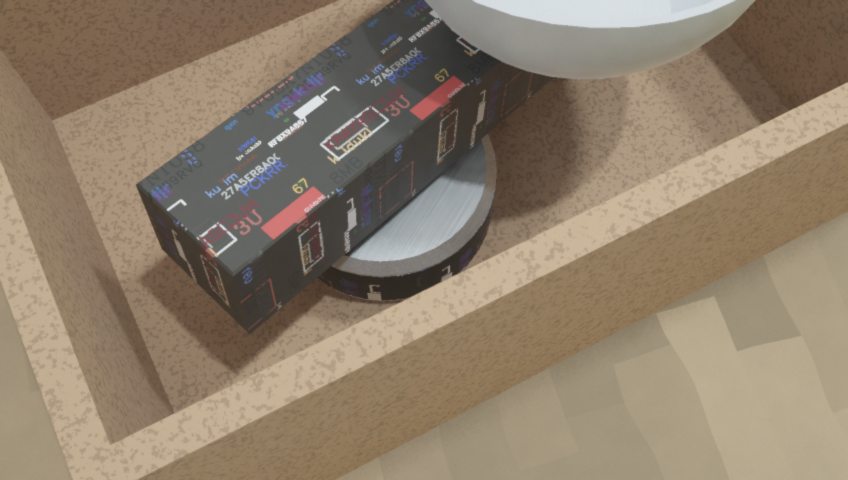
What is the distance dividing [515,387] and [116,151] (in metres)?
0.191

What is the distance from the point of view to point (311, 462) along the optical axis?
29.0cm

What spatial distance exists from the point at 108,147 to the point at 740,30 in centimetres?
27.4

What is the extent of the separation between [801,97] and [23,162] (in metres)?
0.297

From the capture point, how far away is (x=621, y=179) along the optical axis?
1.240ft

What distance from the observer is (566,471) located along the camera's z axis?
13.16 inches

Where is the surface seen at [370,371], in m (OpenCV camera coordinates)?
(-0.014, 0.033, 0.234)

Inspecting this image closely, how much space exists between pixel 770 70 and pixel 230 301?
0.249 m

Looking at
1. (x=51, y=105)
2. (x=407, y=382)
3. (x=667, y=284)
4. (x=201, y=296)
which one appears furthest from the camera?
(x=51, y=105)

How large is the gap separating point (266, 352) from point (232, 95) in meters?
0.116

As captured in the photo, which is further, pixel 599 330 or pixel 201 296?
pixel 201 296

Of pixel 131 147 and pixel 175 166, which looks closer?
pixel 175 166

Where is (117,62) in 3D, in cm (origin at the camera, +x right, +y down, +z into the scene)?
(-12.6, -7.3, 37.9)

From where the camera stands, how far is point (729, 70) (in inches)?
15.70

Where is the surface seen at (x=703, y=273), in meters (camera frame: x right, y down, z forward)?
(0.103, 0.012, 0.339)

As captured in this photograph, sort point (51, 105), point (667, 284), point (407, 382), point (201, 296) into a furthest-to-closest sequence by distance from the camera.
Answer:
point (51, 105) > point (201, 296) > point (667, 284) > point (407, 382)

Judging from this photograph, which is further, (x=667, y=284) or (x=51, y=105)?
(x=51, y=105)

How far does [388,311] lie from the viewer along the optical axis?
232 mm

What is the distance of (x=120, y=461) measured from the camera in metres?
0.218

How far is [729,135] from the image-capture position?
38.6cm

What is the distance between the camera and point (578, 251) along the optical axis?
23.9cm

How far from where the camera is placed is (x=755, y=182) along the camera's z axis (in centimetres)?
26.0

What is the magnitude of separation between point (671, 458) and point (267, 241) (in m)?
0.171
